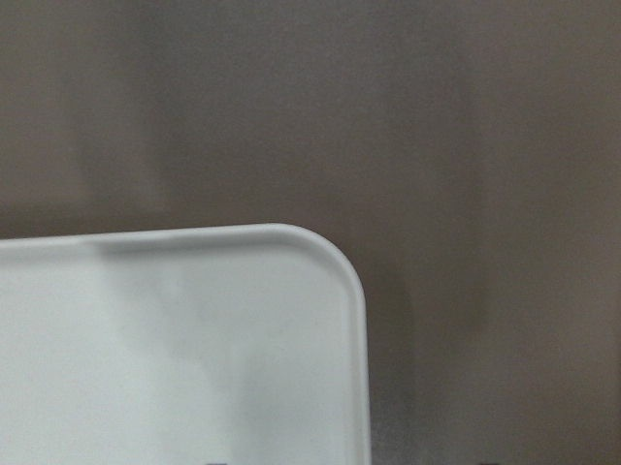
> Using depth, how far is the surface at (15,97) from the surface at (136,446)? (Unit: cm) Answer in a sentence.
It comes to 15.0 centimeters.
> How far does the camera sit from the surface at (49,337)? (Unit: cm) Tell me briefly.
Somewhere near 18.4 centimeters.
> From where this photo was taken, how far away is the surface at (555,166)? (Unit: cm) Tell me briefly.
Close to 17.2 centimeters.
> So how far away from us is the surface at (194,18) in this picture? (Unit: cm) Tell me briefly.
Roughly 16.4 centimeters from the viewpoint.
